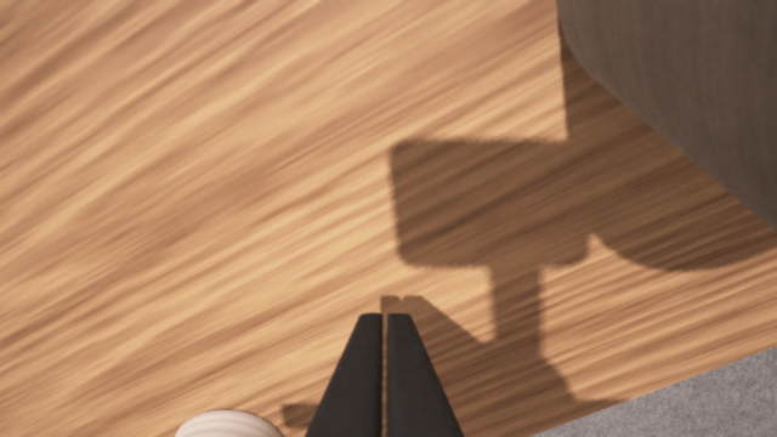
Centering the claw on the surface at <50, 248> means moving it 9 cm to the left and 1 cm up.
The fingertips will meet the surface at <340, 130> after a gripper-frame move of 1 cm to the left, 4 cm up and 2 cm forward.
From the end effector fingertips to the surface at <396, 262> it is 2 cm.
